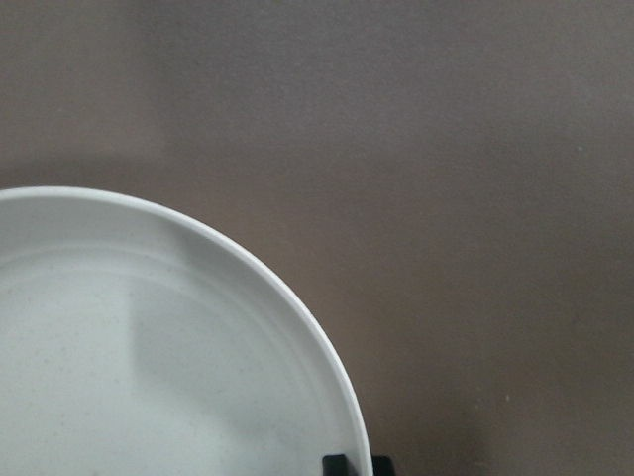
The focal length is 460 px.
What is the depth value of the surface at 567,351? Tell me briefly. The depth is 16 cm.
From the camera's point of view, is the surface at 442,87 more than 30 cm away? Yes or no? no
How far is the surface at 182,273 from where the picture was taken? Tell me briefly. 15 cm.
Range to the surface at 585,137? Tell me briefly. Roughly 16 cm.
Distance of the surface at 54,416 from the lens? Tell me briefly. About 16 cm.
